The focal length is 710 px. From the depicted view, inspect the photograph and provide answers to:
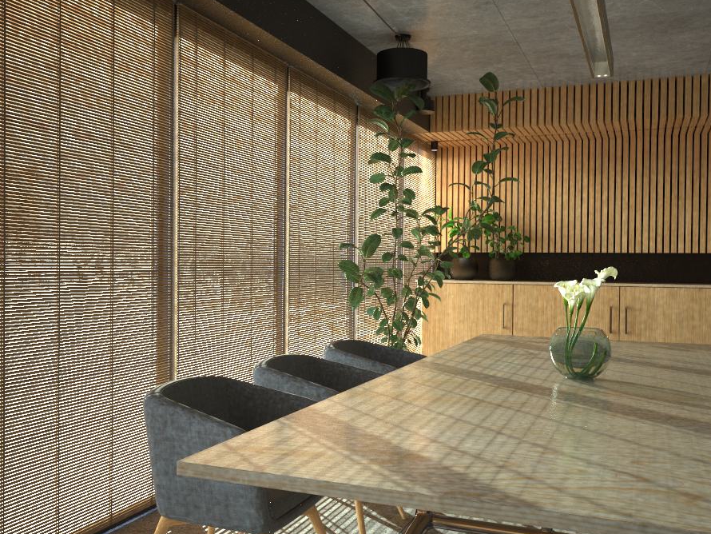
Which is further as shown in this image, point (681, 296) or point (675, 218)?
point (675, 218)

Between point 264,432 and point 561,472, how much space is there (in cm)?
94

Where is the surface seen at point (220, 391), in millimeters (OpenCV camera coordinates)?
(-649, 595, 3398)

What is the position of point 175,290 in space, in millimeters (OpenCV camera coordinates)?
(-1120, 147, 4420)

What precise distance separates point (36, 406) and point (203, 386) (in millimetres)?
819

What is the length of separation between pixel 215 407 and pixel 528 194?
6738 mm

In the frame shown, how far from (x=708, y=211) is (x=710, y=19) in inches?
128

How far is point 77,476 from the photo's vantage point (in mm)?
3640

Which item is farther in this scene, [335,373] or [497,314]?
[497,314]

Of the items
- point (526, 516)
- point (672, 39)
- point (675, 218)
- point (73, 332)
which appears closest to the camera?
point (526, 516)

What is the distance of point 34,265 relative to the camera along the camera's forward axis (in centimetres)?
338

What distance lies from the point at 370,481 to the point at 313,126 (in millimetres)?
4731

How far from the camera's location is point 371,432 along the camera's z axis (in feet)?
7.55

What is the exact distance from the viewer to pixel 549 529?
7.49ft

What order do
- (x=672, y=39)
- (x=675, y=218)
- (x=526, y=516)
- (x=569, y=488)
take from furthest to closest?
1. (x=675, y=218)
2. (x=672, y=39)
3. (x=569, y=488)
4. (x=526, y=516)

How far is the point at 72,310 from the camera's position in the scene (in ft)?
11.8

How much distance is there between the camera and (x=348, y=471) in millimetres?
1873

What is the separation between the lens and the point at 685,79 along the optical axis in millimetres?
7537

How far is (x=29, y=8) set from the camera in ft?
11.0

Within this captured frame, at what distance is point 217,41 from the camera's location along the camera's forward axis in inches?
188

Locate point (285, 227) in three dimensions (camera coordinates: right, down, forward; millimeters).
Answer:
(-566, -320, 5752)

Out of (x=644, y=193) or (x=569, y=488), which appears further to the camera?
(x=644, y=193)

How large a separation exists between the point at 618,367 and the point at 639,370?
0.43ft
